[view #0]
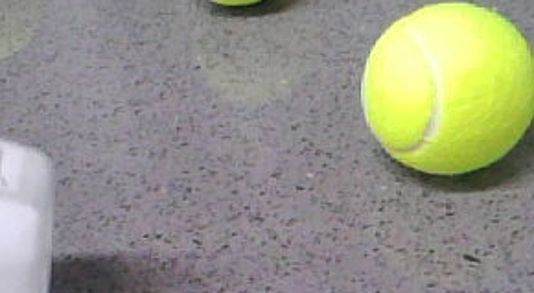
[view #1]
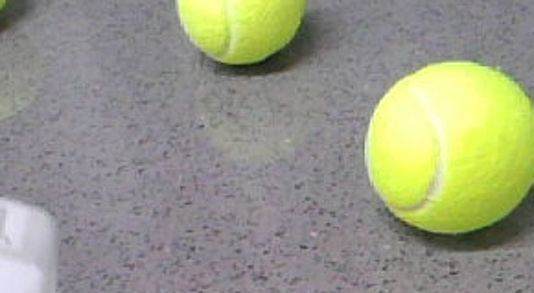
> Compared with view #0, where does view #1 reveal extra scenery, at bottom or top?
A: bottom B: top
B
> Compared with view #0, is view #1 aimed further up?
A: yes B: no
A
